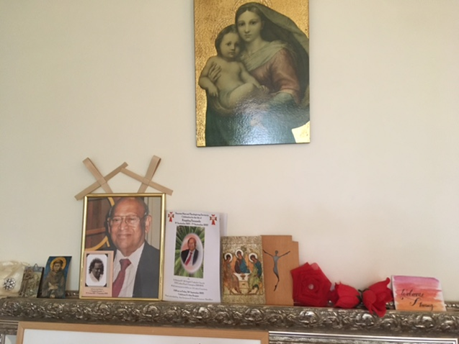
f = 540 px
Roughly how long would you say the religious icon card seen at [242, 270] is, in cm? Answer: 15.6
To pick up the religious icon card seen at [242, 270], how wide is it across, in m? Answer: 0.097
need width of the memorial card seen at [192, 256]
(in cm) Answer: 13.1
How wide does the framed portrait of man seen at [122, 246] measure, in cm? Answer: 19.9
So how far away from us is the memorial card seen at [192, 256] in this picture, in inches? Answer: 51.0
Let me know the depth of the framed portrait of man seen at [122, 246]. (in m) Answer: 1.334
